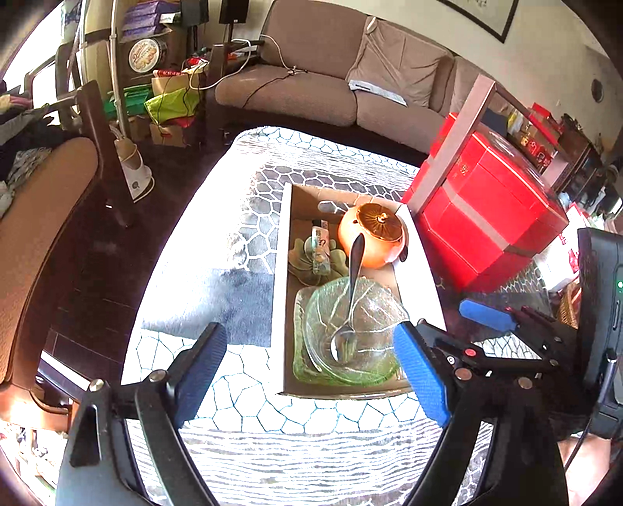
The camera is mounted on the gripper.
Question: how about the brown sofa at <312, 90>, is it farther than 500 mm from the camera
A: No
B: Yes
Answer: B

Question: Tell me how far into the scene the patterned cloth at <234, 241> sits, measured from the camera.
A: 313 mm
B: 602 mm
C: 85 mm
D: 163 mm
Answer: A

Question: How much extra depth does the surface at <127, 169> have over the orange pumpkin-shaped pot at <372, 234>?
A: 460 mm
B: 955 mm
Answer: A

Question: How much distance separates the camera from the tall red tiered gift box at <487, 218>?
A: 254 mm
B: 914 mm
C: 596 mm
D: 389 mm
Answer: A

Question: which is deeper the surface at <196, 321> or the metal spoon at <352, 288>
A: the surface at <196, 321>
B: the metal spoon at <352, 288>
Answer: A

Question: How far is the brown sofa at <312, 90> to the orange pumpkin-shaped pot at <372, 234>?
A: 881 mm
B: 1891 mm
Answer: A

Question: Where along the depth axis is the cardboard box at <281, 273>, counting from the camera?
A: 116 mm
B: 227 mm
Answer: B

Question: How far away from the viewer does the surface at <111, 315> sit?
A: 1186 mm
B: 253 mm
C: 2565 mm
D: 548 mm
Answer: D

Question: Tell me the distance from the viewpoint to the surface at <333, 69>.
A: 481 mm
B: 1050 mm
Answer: B

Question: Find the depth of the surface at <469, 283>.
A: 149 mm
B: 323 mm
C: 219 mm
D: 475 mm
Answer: B

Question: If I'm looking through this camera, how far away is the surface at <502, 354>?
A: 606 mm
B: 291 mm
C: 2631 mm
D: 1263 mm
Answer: B

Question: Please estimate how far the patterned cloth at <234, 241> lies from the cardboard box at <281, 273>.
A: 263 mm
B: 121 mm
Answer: B

